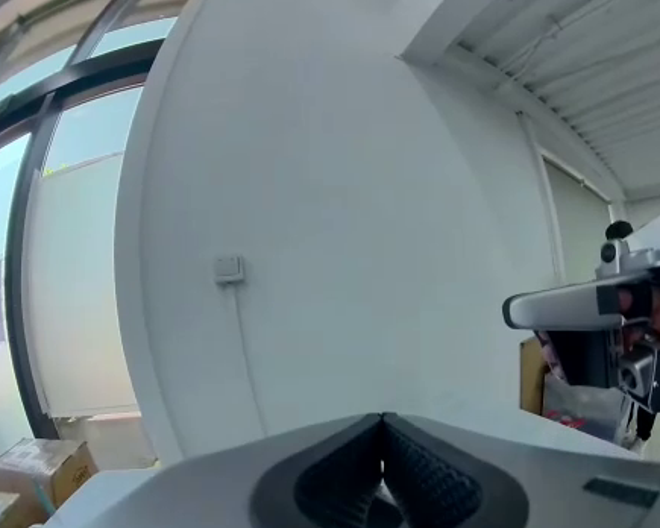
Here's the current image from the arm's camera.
The range from the camera to the spot at (396, 110) is 0.98 m.
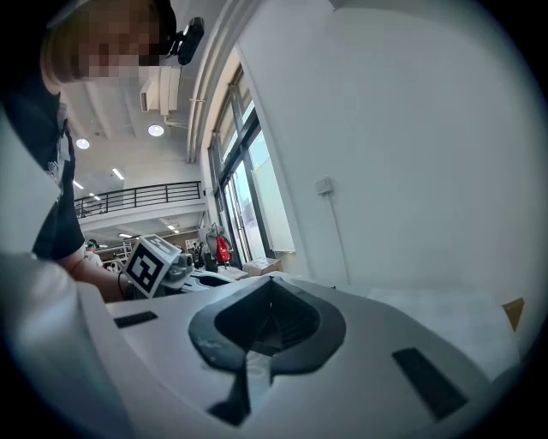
The range from the camera to the spot at (221, 222) is 3.97 m.
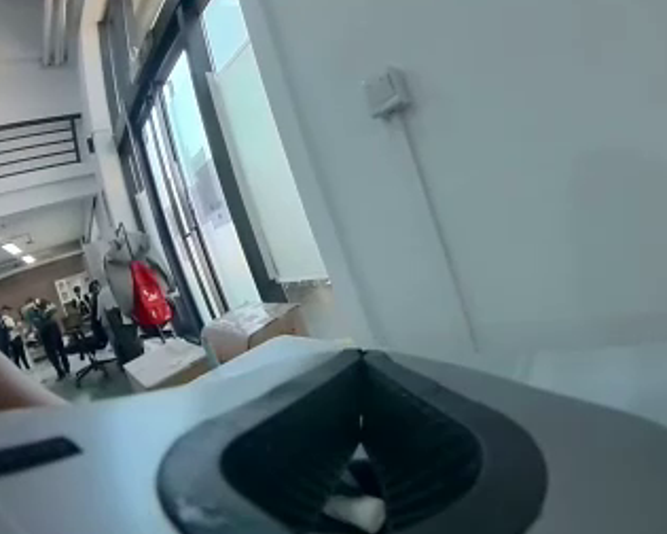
The range from the camera to the spot at (166, 208) is 2.80 m.
